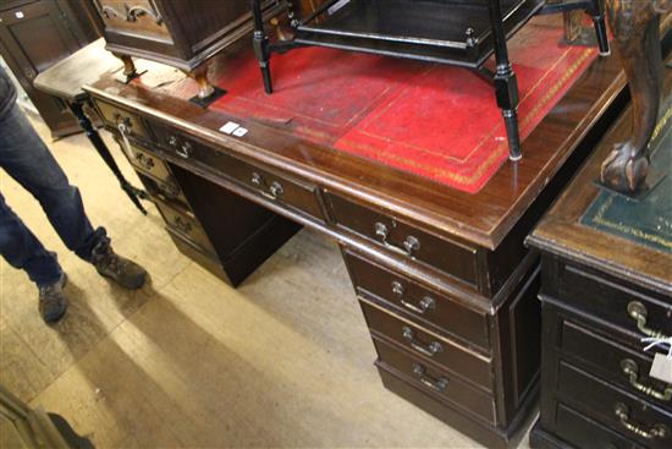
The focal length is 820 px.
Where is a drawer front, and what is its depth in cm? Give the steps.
Location: (246, 173)
Endpoints: (153, 127), (320, 207)
Size in the image = sqrt((320 - 153)^2 + (207 - 127)^2) = 185 px
True size ≈ 51.4 cm
Distance = focal length * true size / size in the image = 820 * 51.4 / 185 = 227.8 cm
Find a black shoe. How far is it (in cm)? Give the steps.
Location: (117, 267)
Endpoints: (92, 251), (143, 284)
Size in the image = sqrt((143 - 92)^2 + (284 - 251)^2) = 61 px
True size ≈ 24.0 cm
Distance = focal length * true size / size in the image = 820 * 24.0 / 61 = 322.6 cm
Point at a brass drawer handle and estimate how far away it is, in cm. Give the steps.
Location: (409, 305)
Endpoints: (392, 288), (431, 308)
Size in the image = sqrt((431 - 392)^2 + (308 - 288)^2) = 44 px
True size ≈ 11.4 cm
Distance = focal length * true size / size in the image = 820 * 11.4 / 44 = 212.5 cm
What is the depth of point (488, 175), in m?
1.91
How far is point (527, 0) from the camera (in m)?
2.00
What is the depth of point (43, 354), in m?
3.07
